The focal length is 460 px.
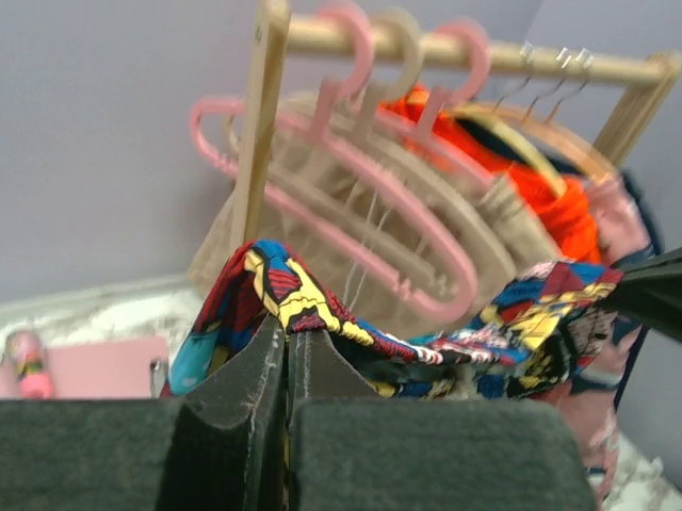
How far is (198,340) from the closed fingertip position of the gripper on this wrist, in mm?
48

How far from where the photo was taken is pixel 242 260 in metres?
0.160

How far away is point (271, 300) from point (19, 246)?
2.525 feet

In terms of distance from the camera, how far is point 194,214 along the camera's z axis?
2.750ft

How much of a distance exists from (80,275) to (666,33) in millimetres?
1065

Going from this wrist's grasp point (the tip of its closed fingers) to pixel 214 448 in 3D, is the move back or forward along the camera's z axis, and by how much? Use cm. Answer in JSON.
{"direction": "back", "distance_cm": 10.6}

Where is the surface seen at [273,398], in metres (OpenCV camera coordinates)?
(-0.012, 0.025, 0.079)

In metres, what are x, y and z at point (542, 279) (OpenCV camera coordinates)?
(0.143, 0.017, 0.335)

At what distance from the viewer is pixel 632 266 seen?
1.070 feet

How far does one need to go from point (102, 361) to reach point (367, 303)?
0.445 m

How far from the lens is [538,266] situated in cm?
34.3

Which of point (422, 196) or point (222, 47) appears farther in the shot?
point (222, 47)

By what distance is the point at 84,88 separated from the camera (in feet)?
2.046

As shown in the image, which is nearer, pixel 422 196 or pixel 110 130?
pixel 422 196

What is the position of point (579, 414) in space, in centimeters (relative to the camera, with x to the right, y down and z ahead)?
(29.0, 19.5, 57.0)

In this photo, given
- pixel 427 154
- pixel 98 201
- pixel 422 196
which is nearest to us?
pixel 422 196

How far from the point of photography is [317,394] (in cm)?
7.9

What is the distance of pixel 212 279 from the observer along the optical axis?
81.7 centimetres

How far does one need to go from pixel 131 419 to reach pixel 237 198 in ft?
1.529

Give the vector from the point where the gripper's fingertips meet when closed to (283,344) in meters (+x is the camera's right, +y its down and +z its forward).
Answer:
(0.001, 0.001, -0.039)

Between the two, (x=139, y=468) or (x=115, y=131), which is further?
(x=115, y=131)

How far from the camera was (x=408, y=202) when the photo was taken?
428 millimetres

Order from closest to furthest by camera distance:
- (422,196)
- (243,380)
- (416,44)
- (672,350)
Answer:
(243,380) < (416,44) < (422,196) < (672,350)

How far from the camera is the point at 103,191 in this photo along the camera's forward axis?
0.729 meters

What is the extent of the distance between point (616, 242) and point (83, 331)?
796 mm

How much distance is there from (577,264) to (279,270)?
264 millimetres

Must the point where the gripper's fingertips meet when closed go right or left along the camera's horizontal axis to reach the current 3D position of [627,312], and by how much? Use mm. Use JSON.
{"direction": "right", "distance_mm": 214}
